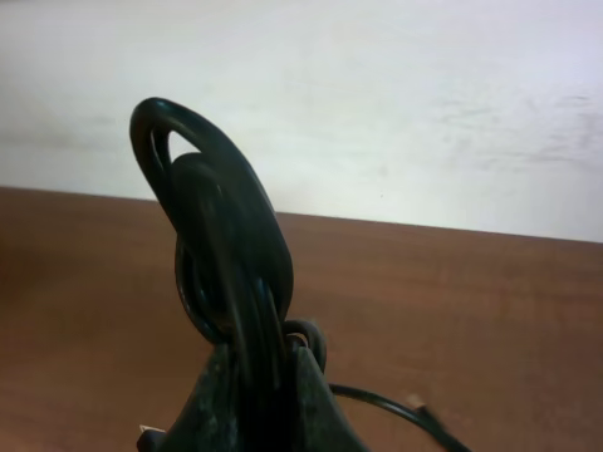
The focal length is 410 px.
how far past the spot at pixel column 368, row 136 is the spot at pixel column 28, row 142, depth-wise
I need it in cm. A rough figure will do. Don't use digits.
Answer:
nineteen centimetres
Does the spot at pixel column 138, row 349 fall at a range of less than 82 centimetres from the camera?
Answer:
yes
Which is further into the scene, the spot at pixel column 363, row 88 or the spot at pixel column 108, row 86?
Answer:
the spot at pixel column 108, row 86
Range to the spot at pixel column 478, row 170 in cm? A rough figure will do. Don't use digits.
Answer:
fifty-five centimetres
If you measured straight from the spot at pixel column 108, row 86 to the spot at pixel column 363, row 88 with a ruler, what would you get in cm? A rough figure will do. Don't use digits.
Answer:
thirty-nine centimetres
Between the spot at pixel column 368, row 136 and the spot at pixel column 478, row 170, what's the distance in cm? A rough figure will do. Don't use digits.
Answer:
fifteen centimetres
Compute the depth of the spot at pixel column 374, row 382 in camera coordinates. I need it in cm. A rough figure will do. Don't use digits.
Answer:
forty-seven centimetres
